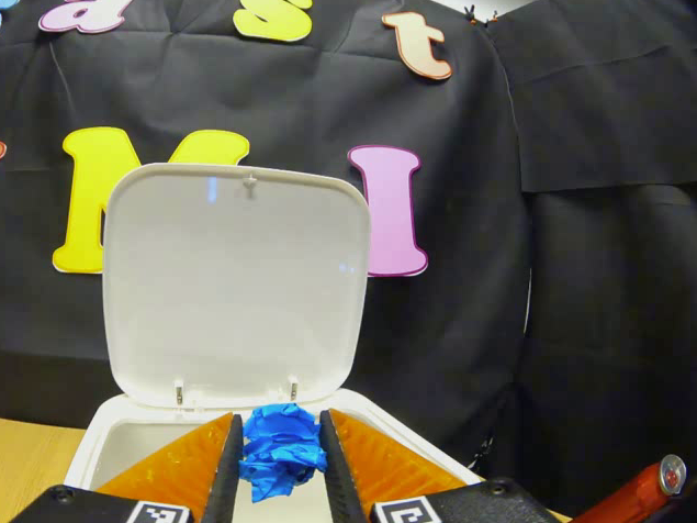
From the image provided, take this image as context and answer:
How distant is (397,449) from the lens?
0.10 meters

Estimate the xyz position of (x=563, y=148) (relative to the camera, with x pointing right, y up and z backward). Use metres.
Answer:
(0.647, 0.362, -0.840)

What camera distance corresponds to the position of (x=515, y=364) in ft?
2.60

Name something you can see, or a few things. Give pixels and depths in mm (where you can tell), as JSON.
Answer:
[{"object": "can", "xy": [628, 501]}, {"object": "white garbage bin", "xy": [113, 437], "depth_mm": 171}, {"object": "crumpled blue paper", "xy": [282, 449], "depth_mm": 111}]

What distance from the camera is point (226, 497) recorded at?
7.4 cm

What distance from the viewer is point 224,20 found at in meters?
0.59

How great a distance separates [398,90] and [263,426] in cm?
86.9

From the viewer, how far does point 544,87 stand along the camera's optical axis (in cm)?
85.4

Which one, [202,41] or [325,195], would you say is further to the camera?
[202,41]

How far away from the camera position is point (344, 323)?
0.944ft

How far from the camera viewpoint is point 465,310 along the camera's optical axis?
0.76 m

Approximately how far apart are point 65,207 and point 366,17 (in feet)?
3.03

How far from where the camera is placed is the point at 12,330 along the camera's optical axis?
39.3cm

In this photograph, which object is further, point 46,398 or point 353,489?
point 46,398

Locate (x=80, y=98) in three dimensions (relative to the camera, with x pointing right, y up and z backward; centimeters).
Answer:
(-49.5, 37.2, -46.2)

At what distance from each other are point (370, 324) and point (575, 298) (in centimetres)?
57.4

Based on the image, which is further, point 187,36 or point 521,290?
point 521,290

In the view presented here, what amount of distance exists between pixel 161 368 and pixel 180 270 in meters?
0.09
